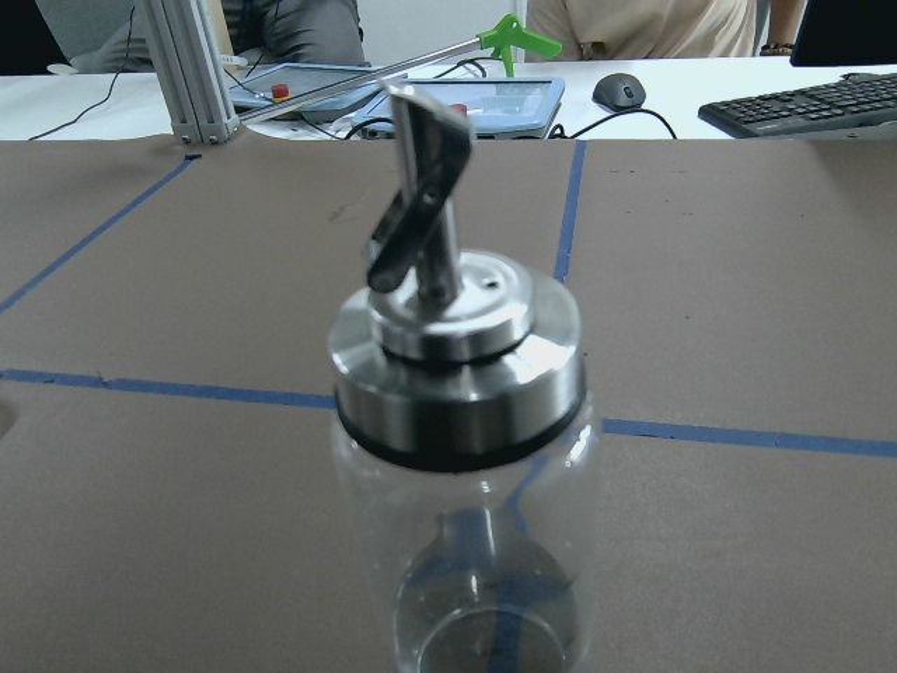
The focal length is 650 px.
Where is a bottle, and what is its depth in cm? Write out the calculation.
Location: (466, 438)
Opposite edges: (336, 384), (584, 376)
Size in the image = sqrt((584 - 336)**2 + (384 - 376)**2) = 248 px
True size ~ 4.8 cm
Distance = focal length * true size / size in the image = 650 * 4.8 / 248 = 12.6 cm
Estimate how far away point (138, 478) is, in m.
0.325
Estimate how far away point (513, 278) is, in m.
0.127
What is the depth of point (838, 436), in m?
0.316
